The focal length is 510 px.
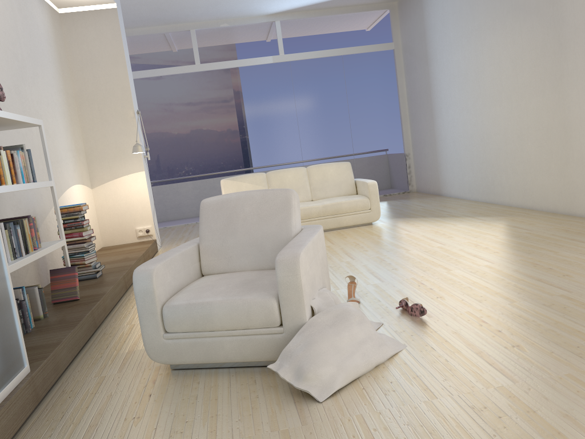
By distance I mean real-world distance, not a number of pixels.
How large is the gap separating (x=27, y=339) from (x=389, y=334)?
7.09 ft

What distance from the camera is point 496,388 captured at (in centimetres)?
207

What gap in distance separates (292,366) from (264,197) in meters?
1.17

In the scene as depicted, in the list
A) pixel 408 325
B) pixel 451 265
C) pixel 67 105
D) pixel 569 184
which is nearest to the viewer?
pixel 408 325

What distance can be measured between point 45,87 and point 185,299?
3.95 meters

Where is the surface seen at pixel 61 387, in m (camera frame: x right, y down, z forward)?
(-1.22, 0.89, 2.67)

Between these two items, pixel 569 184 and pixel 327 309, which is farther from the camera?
pixel 569 184

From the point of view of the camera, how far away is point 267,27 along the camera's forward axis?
9697 millimetres

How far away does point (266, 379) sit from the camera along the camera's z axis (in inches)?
96.2

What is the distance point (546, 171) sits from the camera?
5772 mm

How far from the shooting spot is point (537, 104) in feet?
18.9

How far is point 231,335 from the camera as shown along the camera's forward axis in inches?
101

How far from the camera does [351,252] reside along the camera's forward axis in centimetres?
507

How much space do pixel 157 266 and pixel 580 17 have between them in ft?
15.4

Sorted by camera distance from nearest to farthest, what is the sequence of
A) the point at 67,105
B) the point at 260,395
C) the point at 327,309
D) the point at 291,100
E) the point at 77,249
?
the point at 260,395
the point at 327,309
the point at 77,249
the point at 67,105
the point at 291,100

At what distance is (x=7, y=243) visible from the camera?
3.08 meters

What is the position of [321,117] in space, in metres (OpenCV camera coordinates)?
(0.55, -1.92, 9.55)

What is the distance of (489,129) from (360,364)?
5425 millimetres

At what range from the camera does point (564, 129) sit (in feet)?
17.6

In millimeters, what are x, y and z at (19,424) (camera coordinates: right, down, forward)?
(-1217, 914, 2255)

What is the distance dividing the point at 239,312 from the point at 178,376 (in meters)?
0.48

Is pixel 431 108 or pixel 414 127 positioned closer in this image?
pixel 431 108

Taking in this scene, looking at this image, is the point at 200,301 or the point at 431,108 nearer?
the point at 200,301
